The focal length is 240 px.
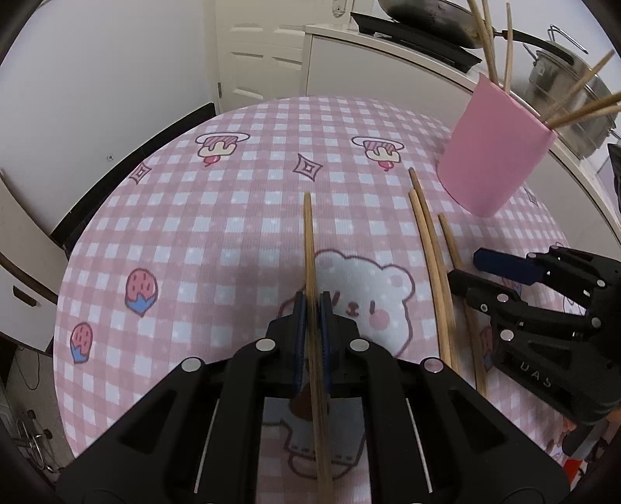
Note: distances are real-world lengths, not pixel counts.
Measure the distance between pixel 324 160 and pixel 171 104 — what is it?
147.1cm

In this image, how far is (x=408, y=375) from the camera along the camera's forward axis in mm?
66

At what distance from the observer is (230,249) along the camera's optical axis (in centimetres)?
14.1

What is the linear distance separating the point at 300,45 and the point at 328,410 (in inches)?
46.82

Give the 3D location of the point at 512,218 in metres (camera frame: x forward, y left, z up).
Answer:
(0.188, -0.212, 0.022)

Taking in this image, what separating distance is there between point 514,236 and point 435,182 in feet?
0.333

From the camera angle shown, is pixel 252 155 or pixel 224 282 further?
pixel 252 155

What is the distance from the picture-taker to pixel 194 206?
15.6cm

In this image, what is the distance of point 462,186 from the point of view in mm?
175

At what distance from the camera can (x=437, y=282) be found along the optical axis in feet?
0.458

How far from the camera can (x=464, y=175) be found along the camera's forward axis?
0.169m

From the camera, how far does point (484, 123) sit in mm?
130

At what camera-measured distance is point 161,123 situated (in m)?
1.128

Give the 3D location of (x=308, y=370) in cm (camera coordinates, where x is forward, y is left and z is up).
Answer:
(10.9, 0.2, -6.6)

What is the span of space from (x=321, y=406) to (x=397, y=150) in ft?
0.725

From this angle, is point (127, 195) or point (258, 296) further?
point (127, 195)

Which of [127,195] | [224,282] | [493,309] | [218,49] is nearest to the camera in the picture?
[493,309]
